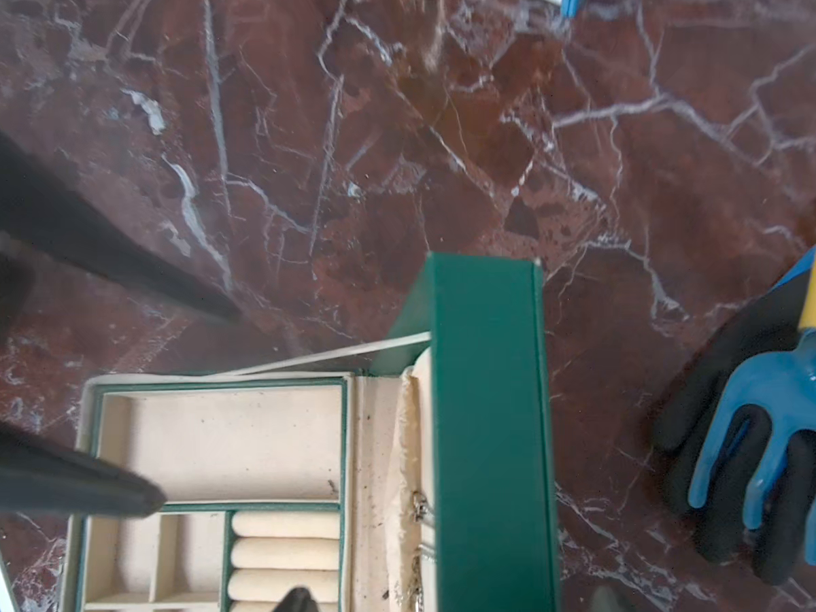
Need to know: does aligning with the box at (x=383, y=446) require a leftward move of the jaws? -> yes
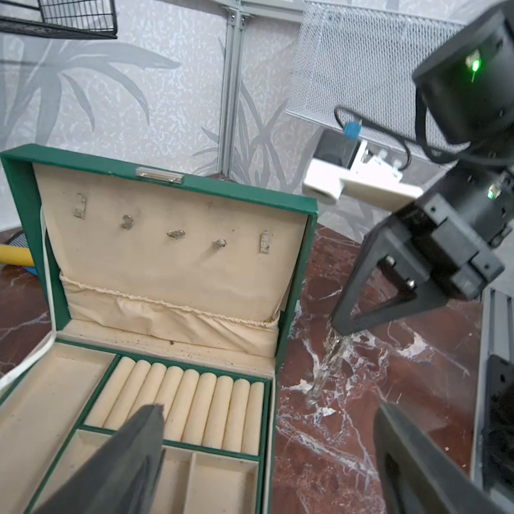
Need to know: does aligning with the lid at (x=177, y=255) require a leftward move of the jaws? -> yes
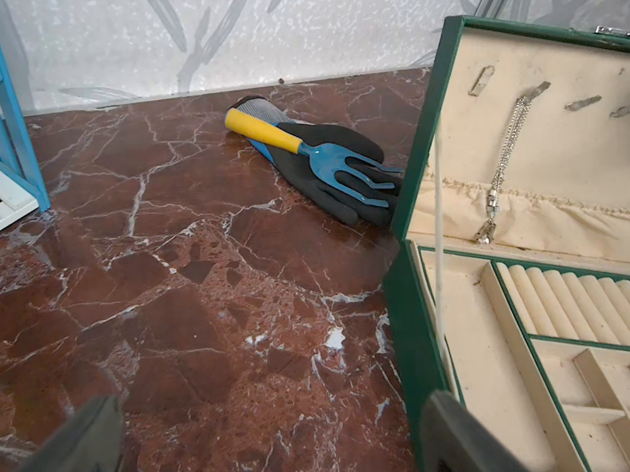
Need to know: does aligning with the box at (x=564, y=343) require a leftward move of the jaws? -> no
